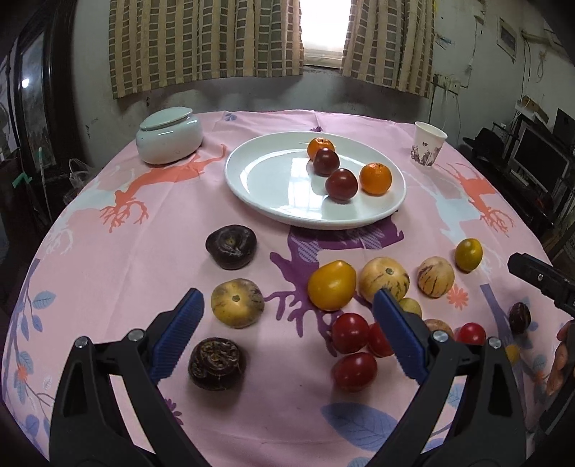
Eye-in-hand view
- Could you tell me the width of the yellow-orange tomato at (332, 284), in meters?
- 0.042m.
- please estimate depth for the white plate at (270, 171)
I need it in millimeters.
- 322mm.
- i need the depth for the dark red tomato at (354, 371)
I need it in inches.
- 4.7in.
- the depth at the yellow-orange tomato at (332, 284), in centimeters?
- 16.1cm.
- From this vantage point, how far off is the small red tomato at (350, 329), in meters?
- 0.142m.
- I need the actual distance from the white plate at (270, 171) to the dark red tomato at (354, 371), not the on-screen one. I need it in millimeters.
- 280mm.
